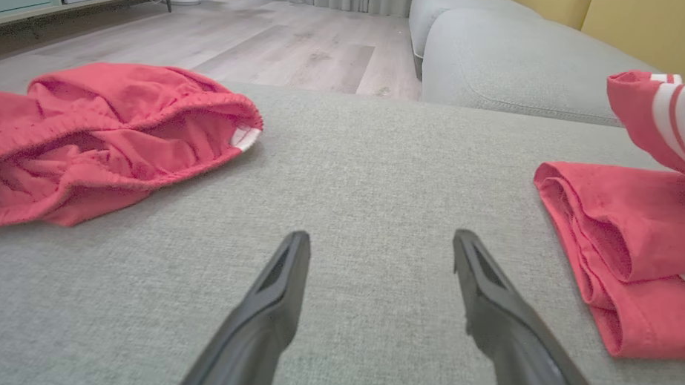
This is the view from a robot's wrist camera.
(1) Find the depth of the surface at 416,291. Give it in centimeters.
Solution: Approx. 17.8 centimeters.
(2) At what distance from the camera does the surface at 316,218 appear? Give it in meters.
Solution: Approx. 0.221 meters.
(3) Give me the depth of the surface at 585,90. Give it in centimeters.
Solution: Approx. 59.5 centimeters.
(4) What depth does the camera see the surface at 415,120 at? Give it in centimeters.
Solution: Approx. 35.5 centimeters.
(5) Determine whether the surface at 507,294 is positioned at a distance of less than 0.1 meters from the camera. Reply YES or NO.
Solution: YES.
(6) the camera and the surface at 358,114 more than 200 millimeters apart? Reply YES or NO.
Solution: YES.
